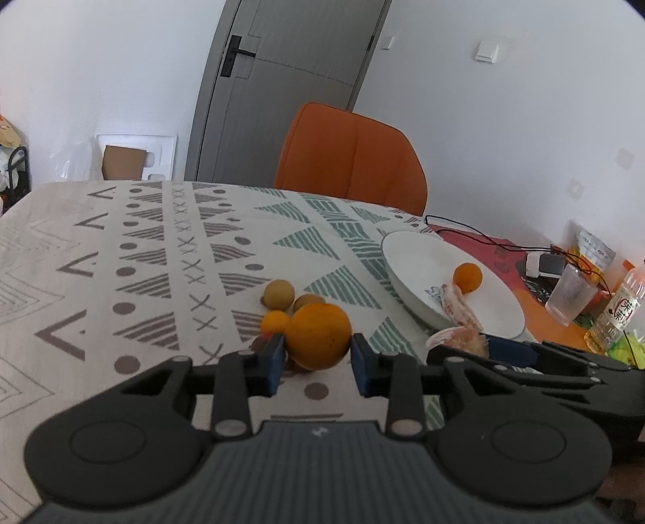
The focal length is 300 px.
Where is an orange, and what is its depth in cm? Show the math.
Location: (319, 330)
Endpoints: (317, 303), (317, 369)
Span in pixels = 369 − 303 = 66 px
True span ≈ 3.2 cm
Distance = focal length × true span / span in pixels = 300 × 3.2 / 66 = 14.5 cm
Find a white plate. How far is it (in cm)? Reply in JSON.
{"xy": [419, 263], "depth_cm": 38.3}
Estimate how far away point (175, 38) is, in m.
1.008
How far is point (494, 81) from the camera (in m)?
0.797
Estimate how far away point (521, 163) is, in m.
0.766
